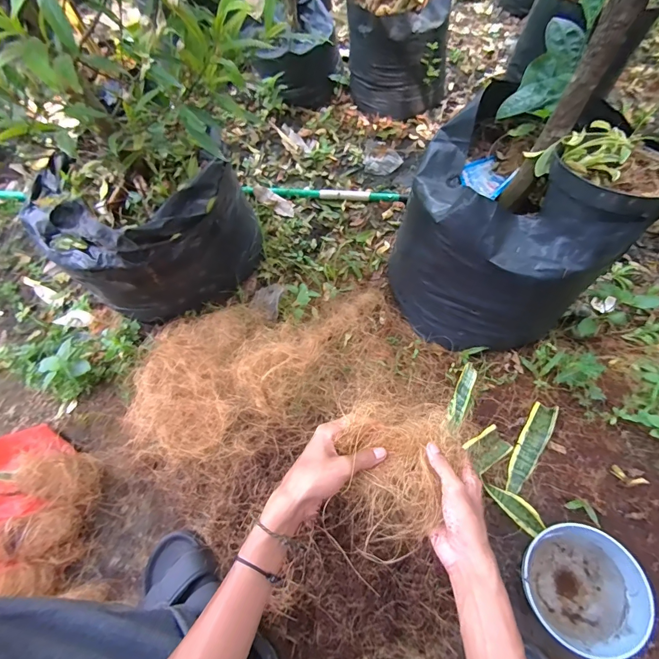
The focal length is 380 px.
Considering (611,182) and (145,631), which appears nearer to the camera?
(145,631)

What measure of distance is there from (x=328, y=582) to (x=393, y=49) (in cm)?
119.2

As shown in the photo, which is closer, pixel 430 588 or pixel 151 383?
pixel 430 588

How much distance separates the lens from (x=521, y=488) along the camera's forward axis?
59.4cm

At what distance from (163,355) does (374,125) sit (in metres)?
0.915

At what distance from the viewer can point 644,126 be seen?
1095 millimetres

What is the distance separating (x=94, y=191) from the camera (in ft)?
2.343

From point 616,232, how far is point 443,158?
0.921ft

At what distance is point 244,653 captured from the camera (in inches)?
12.43

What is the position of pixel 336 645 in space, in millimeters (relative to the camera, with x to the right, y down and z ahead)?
(9, 435, 493)

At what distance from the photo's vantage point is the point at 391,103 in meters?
1.117

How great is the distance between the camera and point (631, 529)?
564 mm

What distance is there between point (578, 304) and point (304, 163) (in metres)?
0.775

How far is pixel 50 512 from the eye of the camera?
567 millimetres

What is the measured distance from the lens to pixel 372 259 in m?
0.868

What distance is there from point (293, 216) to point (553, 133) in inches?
23.56

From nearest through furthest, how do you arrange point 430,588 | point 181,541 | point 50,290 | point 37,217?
1. point 430,588
2. point 181,541
3. point 37,217
4. point 50,290

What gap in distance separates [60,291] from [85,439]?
1.375 ft

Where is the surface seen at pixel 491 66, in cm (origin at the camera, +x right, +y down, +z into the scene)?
(52.1, -84.1, 126.5)

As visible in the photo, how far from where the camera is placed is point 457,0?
59.23 inches

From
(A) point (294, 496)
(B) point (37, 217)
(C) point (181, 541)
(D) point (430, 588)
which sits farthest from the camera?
(B) point (37, 217)

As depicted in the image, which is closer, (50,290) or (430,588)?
(430,588)

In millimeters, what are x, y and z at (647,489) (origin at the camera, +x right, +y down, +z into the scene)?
(500, 254, 584)
